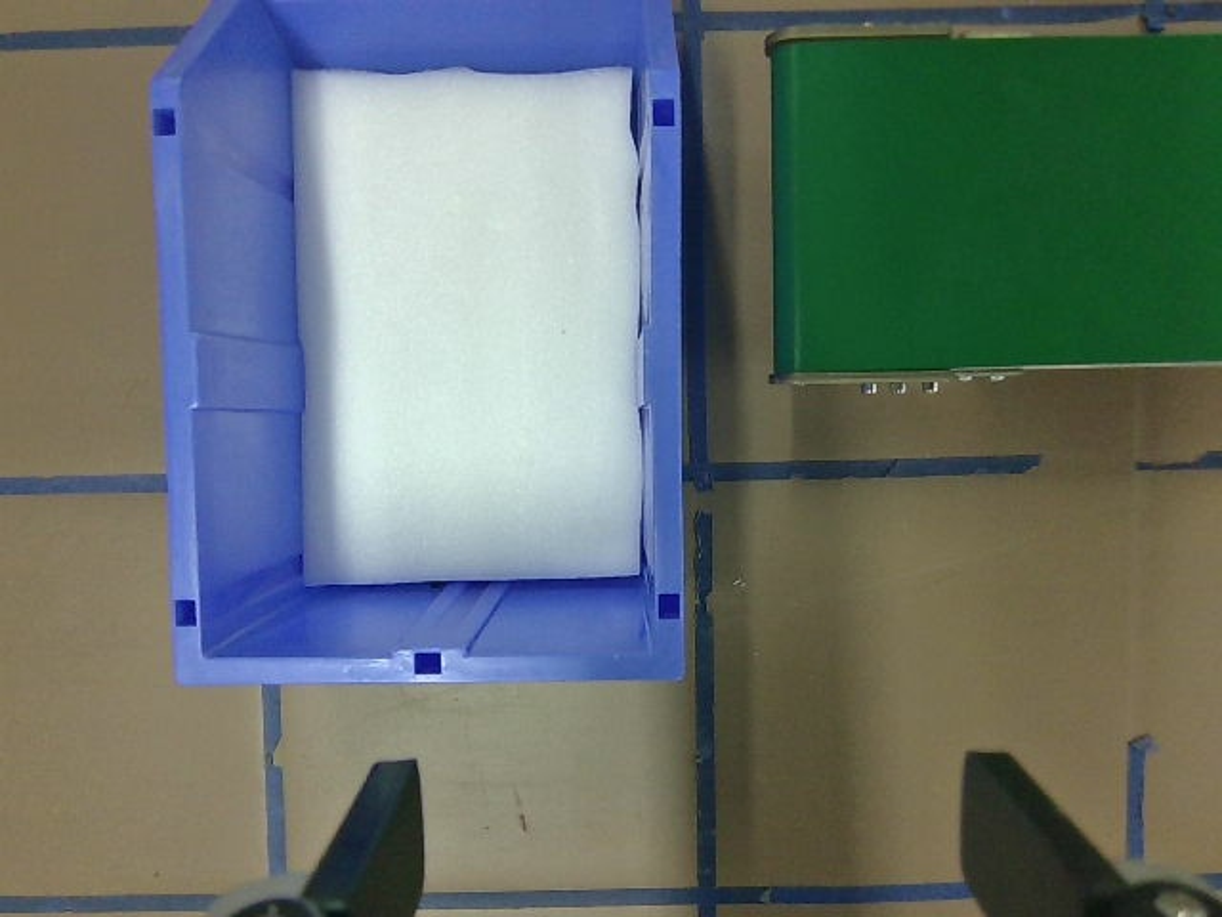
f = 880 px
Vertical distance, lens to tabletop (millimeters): 479
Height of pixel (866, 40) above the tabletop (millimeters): 70
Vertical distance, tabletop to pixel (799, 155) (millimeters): 69
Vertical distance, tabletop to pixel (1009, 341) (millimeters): 72
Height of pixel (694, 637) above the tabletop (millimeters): 0
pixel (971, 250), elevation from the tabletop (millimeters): 70
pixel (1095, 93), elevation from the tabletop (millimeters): 69
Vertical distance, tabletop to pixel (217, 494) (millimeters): 119
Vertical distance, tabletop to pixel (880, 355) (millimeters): 72
